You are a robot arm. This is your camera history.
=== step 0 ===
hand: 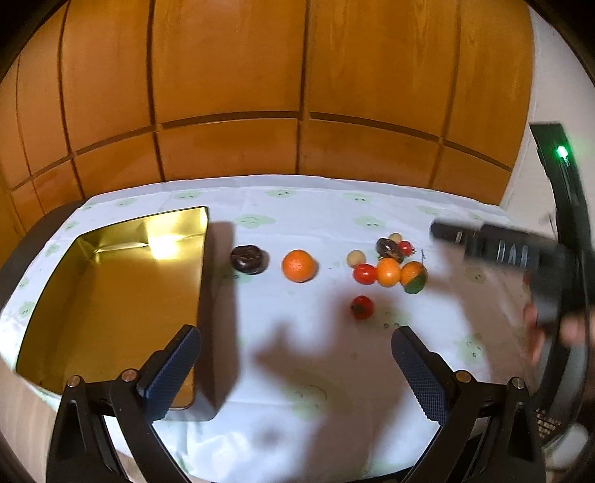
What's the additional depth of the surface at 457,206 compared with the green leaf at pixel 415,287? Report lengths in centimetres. ~24.5cm.
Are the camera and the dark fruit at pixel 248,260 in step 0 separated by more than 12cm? Yes.
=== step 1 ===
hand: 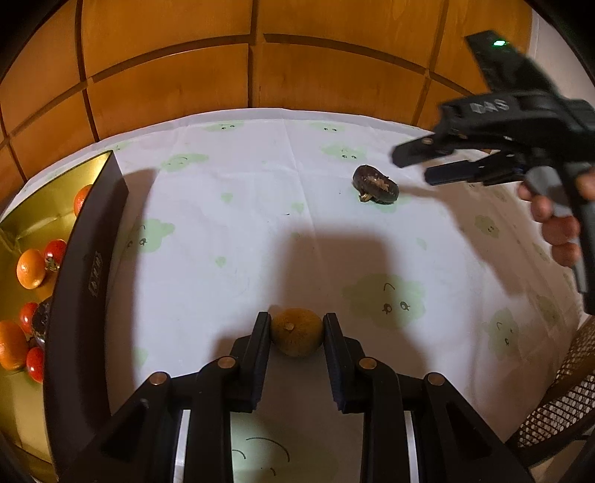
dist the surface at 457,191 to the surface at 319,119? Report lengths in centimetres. ~26.2cm.
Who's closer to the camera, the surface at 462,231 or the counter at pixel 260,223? The counter at pixel 260,223.
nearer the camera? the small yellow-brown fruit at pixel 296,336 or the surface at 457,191 The small yellow-brown fruit at pixel 296,336.
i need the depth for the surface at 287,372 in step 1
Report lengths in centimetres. ~11.3cm.
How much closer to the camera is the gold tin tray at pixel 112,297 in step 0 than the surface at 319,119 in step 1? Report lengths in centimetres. 11.7cm.
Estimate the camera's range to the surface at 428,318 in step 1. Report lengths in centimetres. ~14.2cm.
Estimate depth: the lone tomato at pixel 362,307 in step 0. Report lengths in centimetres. ~23.6cm.
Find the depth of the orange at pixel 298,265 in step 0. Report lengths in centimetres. ~26.2cm.
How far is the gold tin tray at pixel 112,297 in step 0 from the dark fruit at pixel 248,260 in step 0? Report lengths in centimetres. ~20.5cm.
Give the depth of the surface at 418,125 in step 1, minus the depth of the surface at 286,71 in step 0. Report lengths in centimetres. 6.7cm.
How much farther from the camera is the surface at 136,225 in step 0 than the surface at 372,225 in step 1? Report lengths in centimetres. 9.8cm.
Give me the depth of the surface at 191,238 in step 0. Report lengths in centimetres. ~33.0cm.
